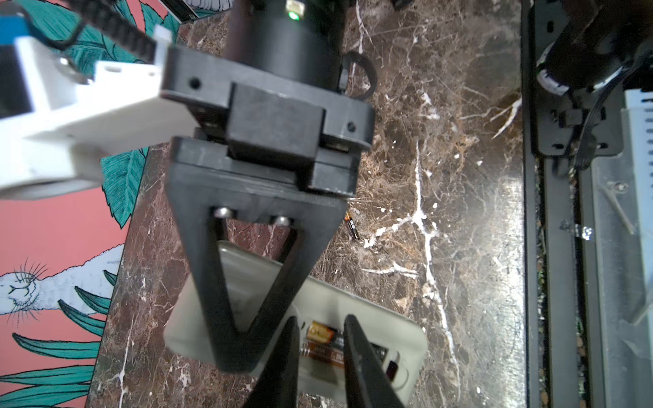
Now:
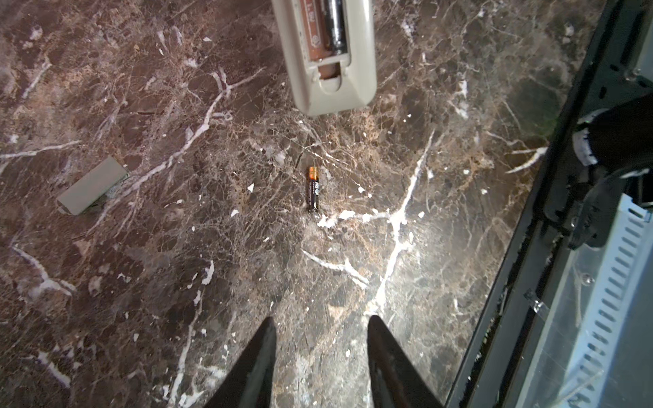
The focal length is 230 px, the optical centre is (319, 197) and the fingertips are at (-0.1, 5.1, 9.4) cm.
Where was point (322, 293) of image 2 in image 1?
[387, 292]
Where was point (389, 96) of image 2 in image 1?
[375, 138]
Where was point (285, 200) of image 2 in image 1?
[337, 241]
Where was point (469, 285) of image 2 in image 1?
[501, 240]
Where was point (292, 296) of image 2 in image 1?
[367, 303]
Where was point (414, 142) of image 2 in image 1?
[406, 158]
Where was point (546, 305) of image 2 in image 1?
[589, 227]
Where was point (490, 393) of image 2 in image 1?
[570, 323]
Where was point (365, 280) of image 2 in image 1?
[413, 271]
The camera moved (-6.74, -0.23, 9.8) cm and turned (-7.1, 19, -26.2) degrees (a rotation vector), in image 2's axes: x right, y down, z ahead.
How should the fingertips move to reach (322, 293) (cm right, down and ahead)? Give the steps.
In image 1: (387, 292)
Lens distortion: small
With the camera's turn undone = (387, 292) rotated by (7.1, -19, 26.2) degrees = (271, 262)
Shift in x = 271 − 322 = -51 px
Pixels from centre = 271 − 319 = -48 px
Depth = (focal length × move right − pixels from centre × move ahead) ÷ shift = (230 × (-6.74) − (-48) × 9.8) ÷ (-51) = (-1550.2 − (-470.4)) ÷ (-51) = -1079.8 ÷ (-51) = 21.2 cm
Right of the camera ≈ 0.3 cm
Down from the camera ≈ 8.3 cm
From the fingertips = (right, down, depth) − fingertips = (0.3, 8.3, 21.2) − (-0.1, 5.1, 9.4) = (0.4, 3.2, 11.8) cm
Is that point where the fingertips would close? no
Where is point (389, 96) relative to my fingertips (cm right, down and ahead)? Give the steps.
In image 1: (375, 138)
Lens distortion: small
With the camera's turn undone = (375, 138) rotated by (7.1, -19, 26.2) degrees = (327, 124)
Shift in x = 327 − 389 = -62 px
Pixels from centre = 327 − 319 = 8 px
Depth = (focal length × move right − pixels from centre × move ahead) ÷ shift = (230 × (-6.74) − 8 × 9.8) ÷ (-62) = (-1550.2 − 78.4) ÷ (-62) = -1628.6 ÷ (-62) = 26.3 cm
Right of the camera ≈ 8.0 cm
Down from the camera ≈ -10.8 cm
From the fingertips = (right, down, depth) − fingertips = (8.0, -10.8, 26.3) − (-0.1, 5.1, 9.4) = (8.1, -15.9, 16.9) cm
Is that point where the fingertips would close? no
